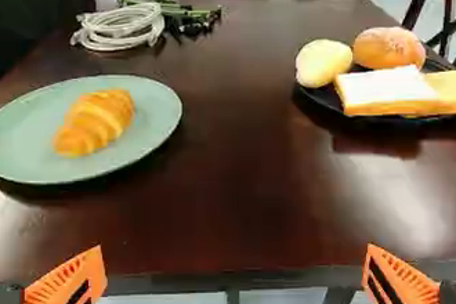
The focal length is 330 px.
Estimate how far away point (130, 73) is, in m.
0.571
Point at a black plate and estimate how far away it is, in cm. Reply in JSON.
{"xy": [424, 119], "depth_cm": 41.9}
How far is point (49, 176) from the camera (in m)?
0.352
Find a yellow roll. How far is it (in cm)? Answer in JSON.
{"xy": [325, 61], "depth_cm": 48.1}
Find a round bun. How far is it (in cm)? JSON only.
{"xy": [387, 49], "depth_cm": 48.4}
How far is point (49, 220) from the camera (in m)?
0.324
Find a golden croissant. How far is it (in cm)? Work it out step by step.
Location: (96, 122)
Opposite edges: (72, 102), (111, 141)
Size in the image = √((111 − 72)² + (141 − 102)²) = 55 px
Physical size ≈ 6.7 cm
Distance = focal length × physical size ÷ size in the image = 330 × 6.7 ÷ 55 = 40.2 cm
